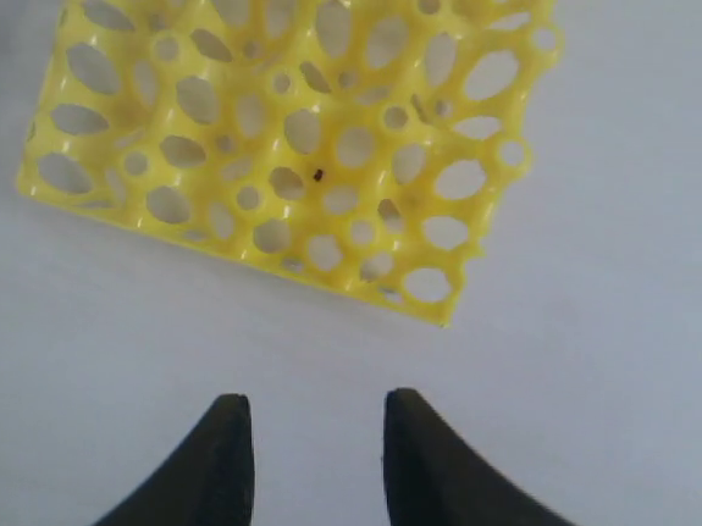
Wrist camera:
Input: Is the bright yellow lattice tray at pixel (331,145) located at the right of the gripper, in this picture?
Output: yes
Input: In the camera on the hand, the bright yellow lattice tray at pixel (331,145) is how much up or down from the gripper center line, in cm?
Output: up by 2.9
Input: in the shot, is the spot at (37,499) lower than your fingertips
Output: yes
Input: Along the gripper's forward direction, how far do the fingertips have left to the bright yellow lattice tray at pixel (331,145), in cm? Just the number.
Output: 18.7
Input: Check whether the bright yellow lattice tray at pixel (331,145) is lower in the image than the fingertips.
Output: no
